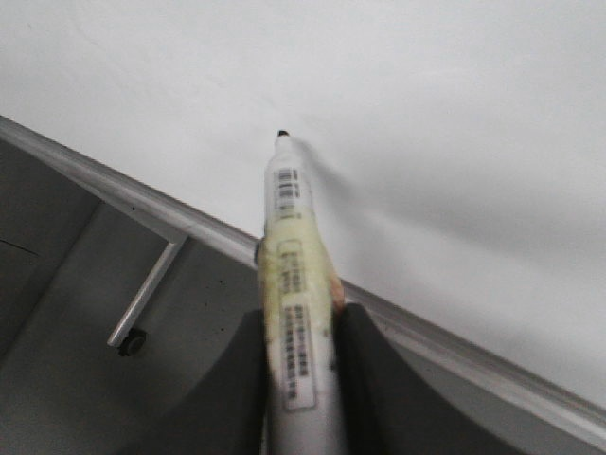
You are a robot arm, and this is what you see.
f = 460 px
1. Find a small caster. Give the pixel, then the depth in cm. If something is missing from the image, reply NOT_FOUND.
column 131, row 340, 112.5 centimeters
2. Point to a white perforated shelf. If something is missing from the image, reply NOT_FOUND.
NOT_FOUND
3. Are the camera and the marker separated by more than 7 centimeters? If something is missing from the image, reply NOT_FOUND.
Yes
